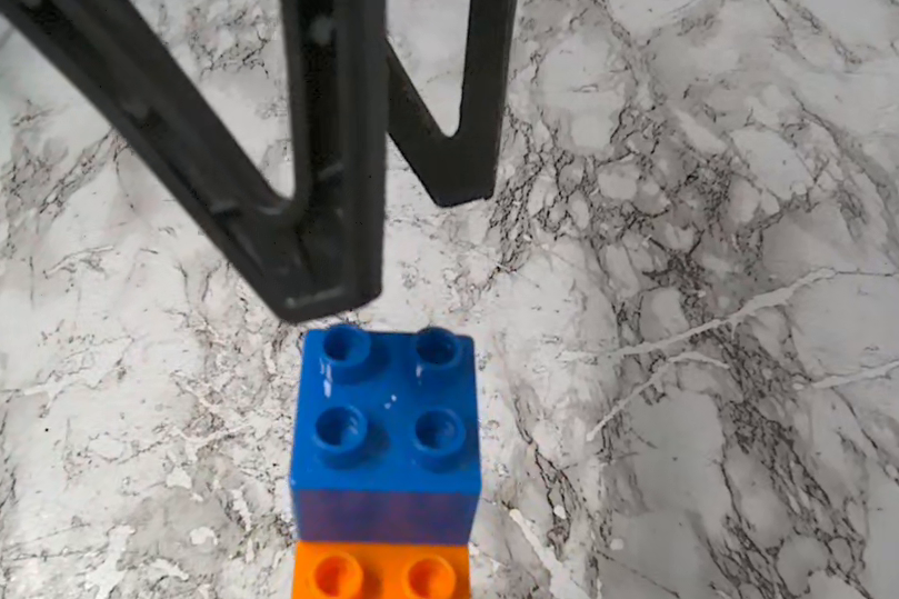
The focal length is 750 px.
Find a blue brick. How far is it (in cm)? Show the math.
Location: (385, 423)
Edge pixels: (384, 541), (389, 332)
Span in the image = √((389 − 384)² + (541 − 332)²) = 209 px
Real span ≈ 3.3 cm
Depth = focal length × real span / span in the image = 750 × 3.3 / 209 = 11.8 cm
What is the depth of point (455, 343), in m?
0.127
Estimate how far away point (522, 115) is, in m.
0.439
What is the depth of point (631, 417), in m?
0.319
